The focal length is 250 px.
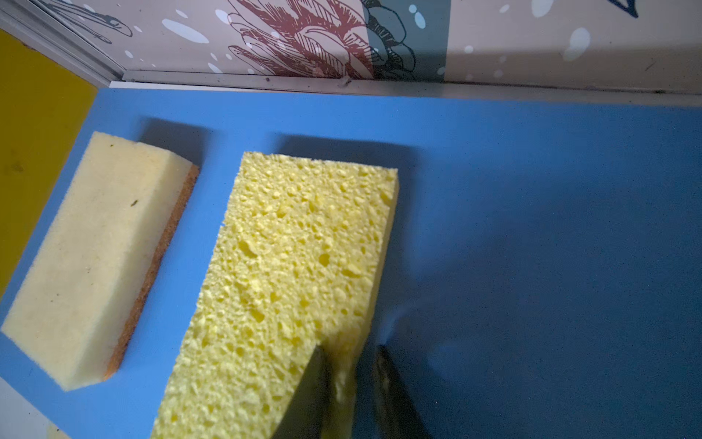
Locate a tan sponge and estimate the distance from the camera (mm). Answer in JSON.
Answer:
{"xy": [102, 247], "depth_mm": 129}

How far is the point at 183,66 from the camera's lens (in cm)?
43.2

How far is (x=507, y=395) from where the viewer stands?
8.5 centimetres

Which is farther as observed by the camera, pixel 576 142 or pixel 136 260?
pixel 136 260

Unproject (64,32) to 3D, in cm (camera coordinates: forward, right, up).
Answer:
(42.3, -49.5, 30.3)

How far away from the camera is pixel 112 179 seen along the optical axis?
0.14 meters

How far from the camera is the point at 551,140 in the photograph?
9.9cm

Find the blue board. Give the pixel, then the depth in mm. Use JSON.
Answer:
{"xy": [532, 228], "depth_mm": 94}

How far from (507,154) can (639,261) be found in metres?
0.05

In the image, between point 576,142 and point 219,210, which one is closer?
point 576,142

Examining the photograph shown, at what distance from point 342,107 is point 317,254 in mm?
77

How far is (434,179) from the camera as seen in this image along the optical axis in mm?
108

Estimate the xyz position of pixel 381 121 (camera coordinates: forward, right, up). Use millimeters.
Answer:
(123, 15, 46)

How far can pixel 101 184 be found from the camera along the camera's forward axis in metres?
0.14

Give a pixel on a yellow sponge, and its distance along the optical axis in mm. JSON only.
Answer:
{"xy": [299, 247], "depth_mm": 97}

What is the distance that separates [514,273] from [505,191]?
1.19 inches

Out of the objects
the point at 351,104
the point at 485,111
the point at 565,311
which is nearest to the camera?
the point at 565,311

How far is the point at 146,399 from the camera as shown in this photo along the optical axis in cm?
12.4

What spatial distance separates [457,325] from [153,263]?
155mm

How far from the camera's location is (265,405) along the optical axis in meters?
0.08
